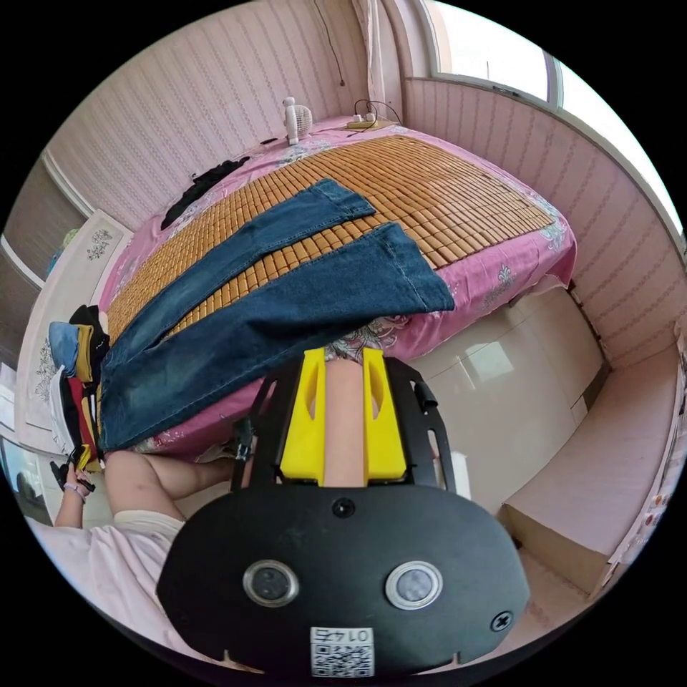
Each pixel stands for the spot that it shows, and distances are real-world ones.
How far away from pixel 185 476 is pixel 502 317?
5.050ft

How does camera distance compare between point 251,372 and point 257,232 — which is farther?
point 257,232

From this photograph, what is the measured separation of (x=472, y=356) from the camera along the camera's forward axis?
2.697 ft

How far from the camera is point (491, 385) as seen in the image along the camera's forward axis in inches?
30.04

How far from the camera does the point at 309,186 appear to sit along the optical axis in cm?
54.7

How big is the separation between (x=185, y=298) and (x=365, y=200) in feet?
1.848

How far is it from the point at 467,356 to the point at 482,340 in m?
0.125

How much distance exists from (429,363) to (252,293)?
0.759m

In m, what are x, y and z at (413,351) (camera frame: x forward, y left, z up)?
(0.422, -0.147, -0.004)

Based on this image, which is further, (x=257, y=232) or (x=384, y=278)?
(x=257, y=232)

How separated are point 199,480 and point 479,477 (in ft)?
3.676

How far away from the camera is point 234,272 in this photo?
44.5 cm

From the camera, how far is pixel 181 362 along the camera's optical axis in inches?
14.68

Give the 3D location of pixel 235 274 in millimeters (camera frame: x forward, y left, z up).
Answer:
(444, 280, 190)

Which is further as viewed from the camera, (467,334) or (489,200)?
(467,334)

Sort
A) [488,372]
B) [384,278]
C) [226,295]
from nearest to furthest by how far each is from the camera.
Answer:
[384,278], [226,295], [488,372]

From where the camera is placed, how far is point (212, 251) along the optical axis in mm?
515

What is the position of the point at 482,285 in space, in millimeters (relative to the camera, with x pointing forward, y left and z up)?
(352, -288, 134)

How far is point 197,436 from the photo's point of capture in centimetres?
39.9

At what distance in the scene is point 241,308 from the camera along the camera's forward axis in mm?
353

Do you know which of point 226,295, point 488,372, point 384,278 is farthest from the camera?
point 488,372

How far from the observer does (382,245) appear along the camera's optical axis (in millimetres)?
354

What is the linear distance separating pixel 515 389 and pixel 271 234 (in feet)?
3.737
